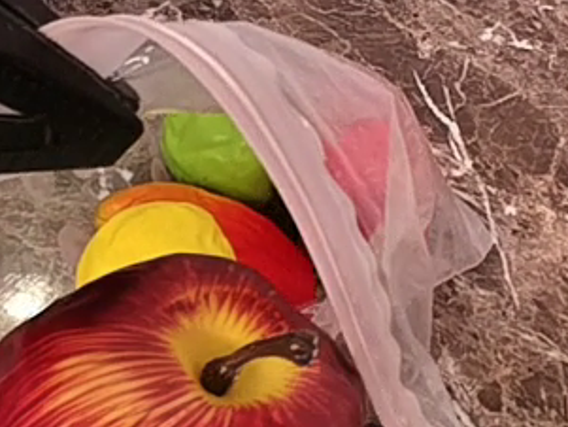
(1) Is distance camera to the point at column 534, row 409 smaller than 200mm?
A. No
B. Yes
Solution: A
(2) Estimate how far the point at column 100, row 152 lies from the point at column 476, row 121 in the physical scene.
A. 217mm
B. 349mm
Solution: B
(3) Using depth, how far is the point at column 80, row 305 from the point at column 144, row 395?
Solution: 19mm.
(4) Which is further off, the point at column 48, row 220 or the point at column 404, row 50?
A. the point at column 404, row 50
B. the point at column 48, row 220
Solution: A
(5) Who is nearer to the camera, the point at column 100, row 152 or the point at column 144, row 395?
A. the point at column 144, row 395
B. the point at column 100, row 152
Solution: A
(6) Which one's nearer, the point at column 80, row 305 or the point at column 476, row 121?
A. the point at column 476, row 121
B. the point at column 80, row 305
Solution: B
